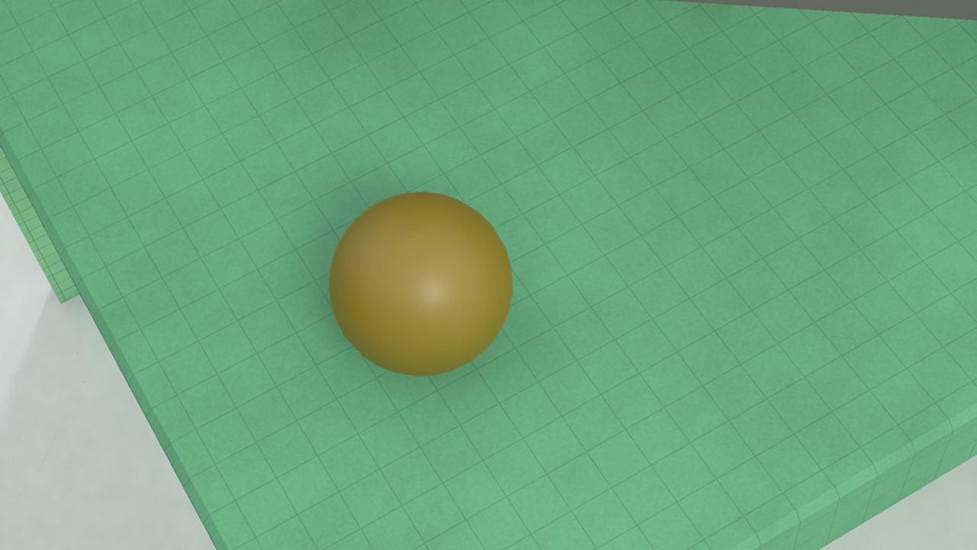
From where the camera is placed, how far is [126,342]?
15.20 inches

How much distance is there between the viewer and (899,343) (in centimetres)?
37.4

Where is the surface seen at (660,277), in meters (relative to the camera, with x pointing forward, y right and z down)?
(0.387, 0.039, 0.001)

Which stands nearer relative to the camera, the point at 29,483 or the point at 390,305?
the point at 390,305

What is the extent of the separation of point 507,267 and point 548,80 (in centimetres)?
7.4

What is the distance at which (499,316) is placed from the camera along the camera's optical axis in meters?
0.358

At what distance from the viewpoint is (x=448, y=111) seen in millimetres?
415

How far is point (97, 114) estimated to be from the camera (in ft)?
1.381

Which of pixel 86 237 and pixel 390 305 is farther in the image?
pixel 86 237

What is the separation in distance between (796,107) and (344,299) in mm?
127

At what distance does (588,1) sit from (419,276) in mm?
116

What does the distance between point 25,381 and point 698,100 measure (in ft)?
3.570

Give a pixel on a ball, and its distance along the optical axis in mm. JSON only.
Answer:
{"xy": [420, 283], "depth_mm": 346}

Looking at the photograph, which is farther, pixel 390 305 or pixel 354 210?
pixel 354 210

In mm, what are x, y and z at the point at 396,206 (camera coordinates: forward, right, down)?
(356, -19, -14)

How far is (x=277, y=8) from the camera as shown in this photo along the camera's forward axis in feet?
1.429

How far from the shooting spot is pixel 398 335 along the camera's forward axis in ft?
1.148

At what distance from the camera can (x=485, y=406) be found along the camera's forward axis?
37.2 cm
